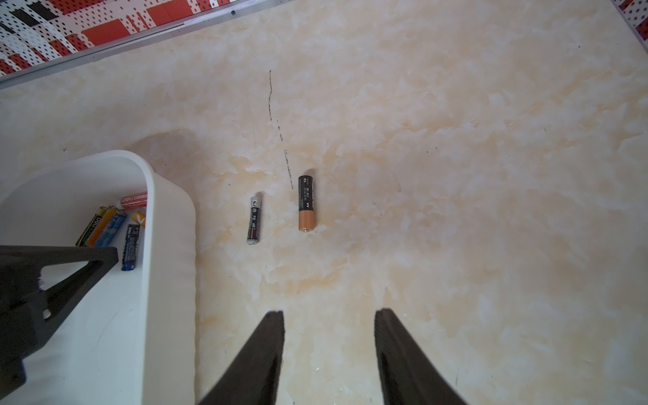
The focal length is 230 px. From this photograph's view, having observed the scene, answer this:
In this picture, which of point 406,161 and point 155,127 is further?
point 155,127

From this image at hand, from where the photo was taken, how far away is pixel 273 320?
8.6 cm

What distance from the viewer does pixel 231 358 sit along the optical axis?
0.195m

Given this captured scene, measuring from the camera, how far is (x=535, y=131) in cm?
21.0

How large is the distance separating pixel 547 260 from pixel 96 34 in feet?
2.158

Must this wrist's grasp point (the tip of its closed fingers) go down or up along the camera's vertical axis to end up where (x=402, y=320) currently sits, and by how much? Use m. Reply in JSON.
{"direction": "down", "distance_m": 0.041}

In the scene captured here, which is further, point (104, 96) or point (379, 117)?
point (104, 96)

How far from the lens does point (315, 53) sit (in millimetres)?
276

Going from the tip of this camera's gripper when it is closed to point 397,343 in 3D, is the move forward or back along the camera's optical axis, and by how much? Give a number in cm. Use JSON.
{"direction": "back", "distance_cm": 2.2}

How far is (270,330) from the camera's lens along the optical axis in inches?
3.16

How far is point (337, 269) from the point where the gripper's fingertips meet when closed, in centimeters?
10.8

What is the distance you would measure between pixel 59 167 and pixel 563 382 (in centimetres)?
43.2

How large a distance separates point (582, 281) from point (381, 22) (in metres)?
0.306

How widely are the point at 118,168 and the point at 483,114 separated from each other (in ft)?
1.148

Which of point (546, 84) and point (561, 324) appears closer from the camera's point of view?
point (561, 324)

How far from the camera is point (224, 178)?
24.6 cm

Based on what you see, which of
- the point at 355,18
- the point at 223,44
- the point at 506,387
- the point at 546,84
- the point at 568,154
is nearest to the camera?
the point at 506,387

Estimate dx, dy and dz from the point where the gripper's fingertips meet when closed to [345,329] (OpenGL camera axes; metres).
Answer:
(0.016, -0.050, -0.093)

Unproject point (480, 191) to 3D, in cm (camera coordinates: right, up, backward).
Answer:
(13.8, 0.7, -20.3)

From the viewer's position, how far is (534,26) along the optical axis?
240 millimetres

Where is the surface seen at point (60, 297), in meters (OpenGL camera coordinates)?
(-0.204, -0.070, -0.174)

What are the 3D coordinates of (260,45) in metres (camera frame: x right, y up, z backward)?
(-0.085, 0.187, -0.294)

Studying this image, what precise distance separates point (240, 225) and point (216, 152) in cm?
8.9

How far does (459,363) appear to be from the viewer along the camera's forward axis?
17.1cm

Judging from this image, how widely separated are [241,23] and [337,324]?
36.7 cm

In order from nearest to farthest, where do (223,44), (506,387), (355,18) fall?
(506,387)
(355,18)
(223,44)

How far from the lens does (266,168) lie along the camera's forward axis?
0.242m
